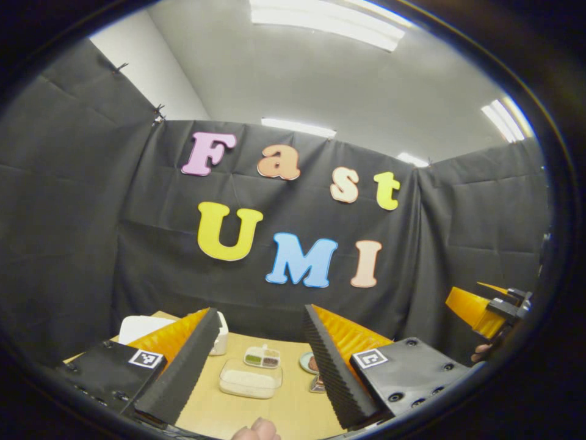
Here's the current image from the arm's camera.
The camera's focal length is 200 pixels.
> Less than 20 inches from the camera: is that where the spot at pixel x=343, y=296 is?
No
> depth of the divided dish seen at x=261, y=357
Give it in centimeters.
68.3 centimeters
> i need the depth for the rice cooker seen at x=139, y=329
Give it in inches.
17.9 inches
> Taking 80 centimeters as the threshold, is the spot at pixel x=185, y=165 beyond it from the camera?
Yes
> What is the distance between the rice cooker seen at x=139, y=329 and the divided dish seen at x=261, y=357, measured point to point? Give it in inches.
22.1 inches
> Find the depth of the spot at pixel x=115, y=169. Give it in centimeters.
74.5 centimeters
